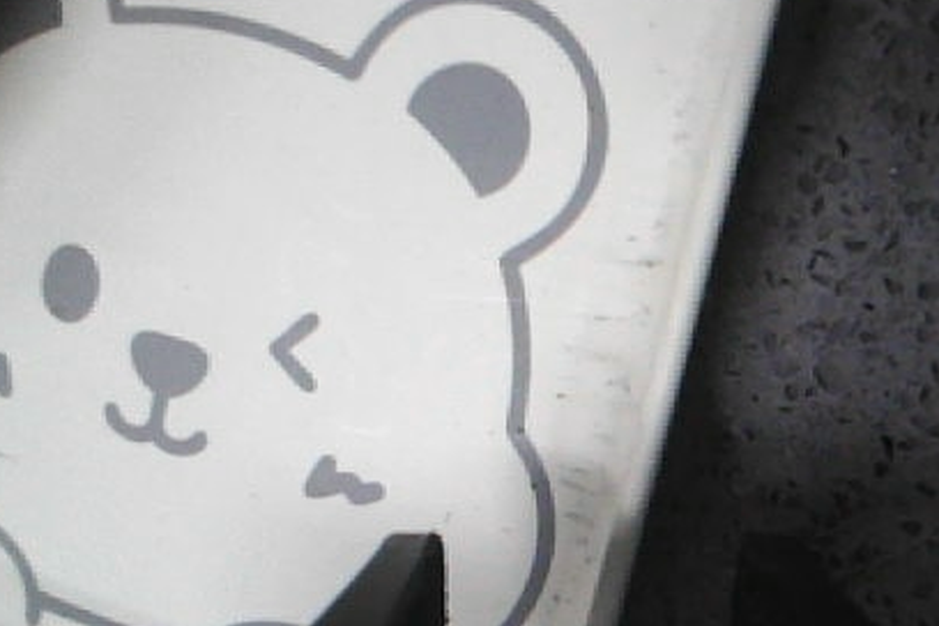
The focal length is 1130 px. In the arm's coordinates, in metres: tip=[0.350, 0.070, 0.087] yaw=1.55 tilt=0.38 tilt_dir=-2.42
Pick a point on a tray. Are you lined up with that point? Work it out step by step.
Tray: pixel (295, 164)
Where the gripper would land: (623, 575)
Gap right in the picture ≈ -0.047 m
Gap up in the picture ≈ 0.048 m
Picture right, in the arm's axes = (cos(yaw), sin(yaw)) = (cos(1.55), sin(1.55)) = (0.021, 1.000)
Picture up, in the arm's axes = (-sin(yaw), cos(yaw)) = (-1.000, 0.021)
Move = gap right * picture right + gap up * picture up = -0.047 * (0.021, 1.000) + 0.048 * (-1.000, 0.021) = (-0.049, -0.046) m
Goal = tip + move = (0.350, 0.070) + (-0.049, -0.046) = (0.301, 0.024) m
Distance to move = sqrt((-0.049)^2 + (-0.046)^2) = 0.067 m
Lined up (within 0.02 m)? 0.067 >= 0.02, so no
